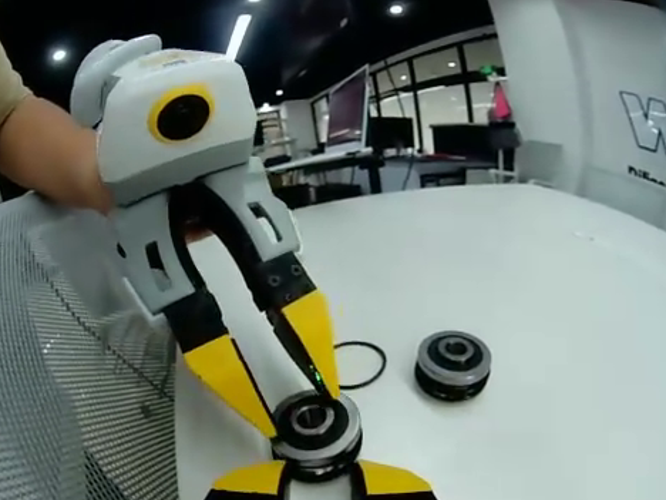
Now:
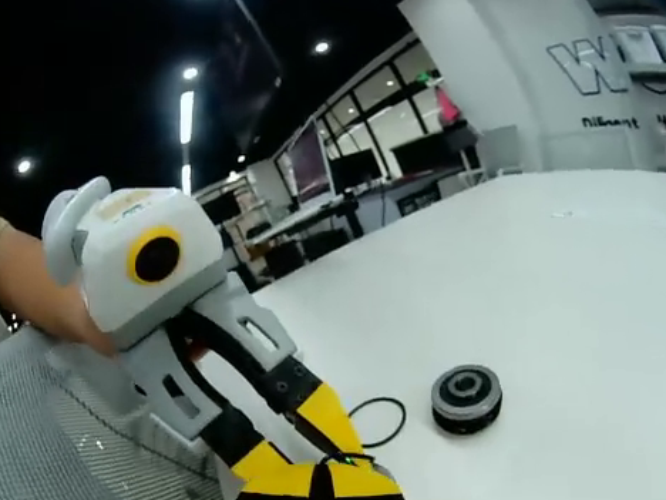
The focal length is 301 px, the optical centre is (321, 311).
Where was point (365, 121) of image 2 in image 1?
[414, 92]
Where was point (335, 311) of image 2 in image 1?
[336, 249]
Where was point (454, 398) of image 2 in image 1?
[442, 359]
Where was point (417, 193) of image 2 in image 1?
[443, 173]
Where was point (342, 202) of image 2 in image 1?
[369, 155]
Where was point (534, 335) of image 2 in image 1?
[531, 330]
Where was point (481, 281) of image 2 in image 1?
[490, 265]
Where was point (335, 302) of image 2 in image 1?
[338, 241]
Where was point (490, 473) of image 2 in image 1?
[460, 449]
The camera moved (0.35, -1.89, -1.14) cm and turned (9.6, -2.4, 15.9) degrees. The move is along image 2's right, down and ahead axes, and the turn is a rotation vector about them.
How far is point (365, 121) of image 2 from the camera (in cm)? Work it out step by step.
Same point in image 1: (414, 92)
Lens distortion: too large to triangulate
Depth by eye ≈ 331.3 cm
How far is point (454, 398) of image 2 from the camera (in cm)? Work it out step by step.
Same point in image 1: (442, 359)
Lens distortion: too large to triangulate
Depth by eye ≈ 15.1 cm
